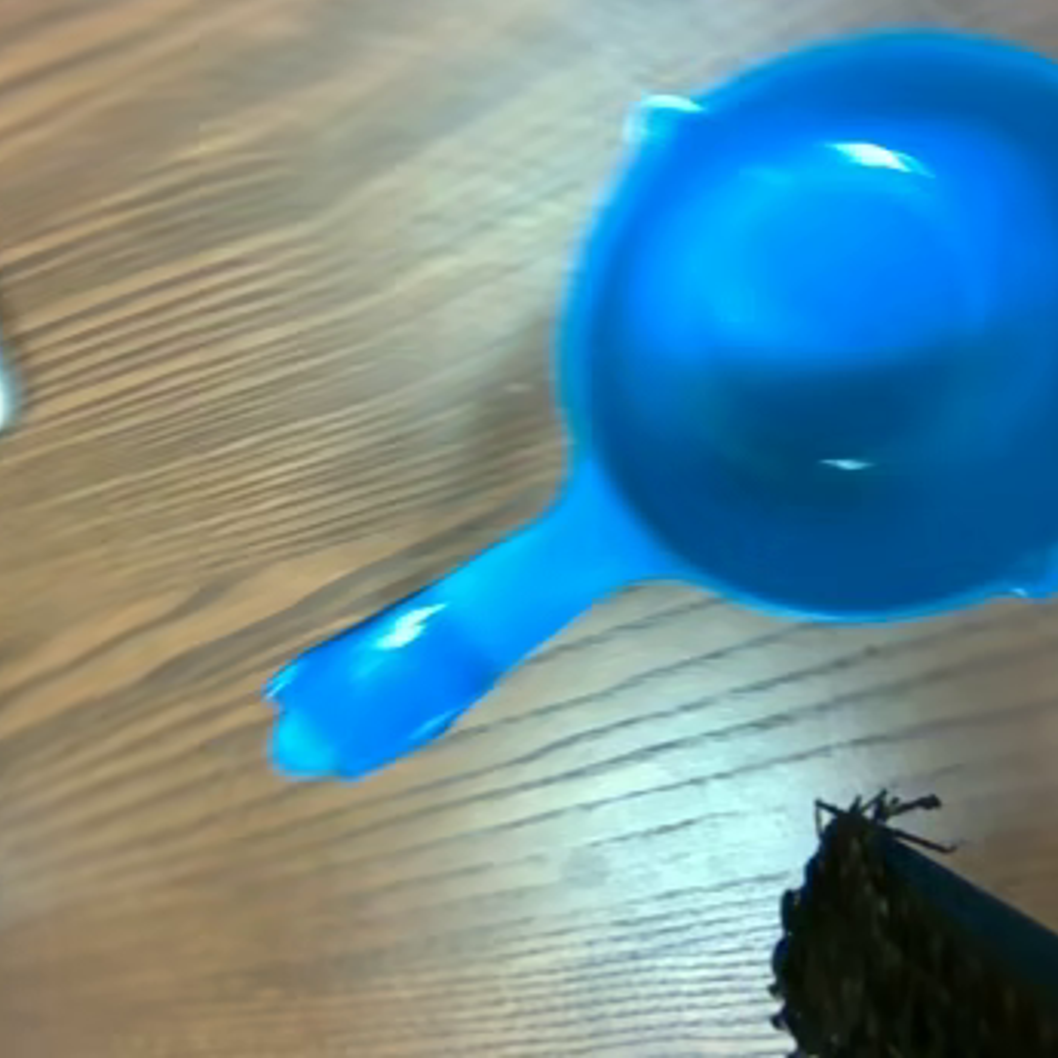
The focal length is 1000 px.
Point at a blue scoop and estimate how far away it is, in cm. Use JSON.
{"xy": [881, 326], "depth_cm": 18.3}
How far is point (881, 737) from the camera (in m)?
0.21
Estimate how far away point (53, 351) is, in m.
0.25
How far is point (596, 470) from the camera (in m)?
0.16
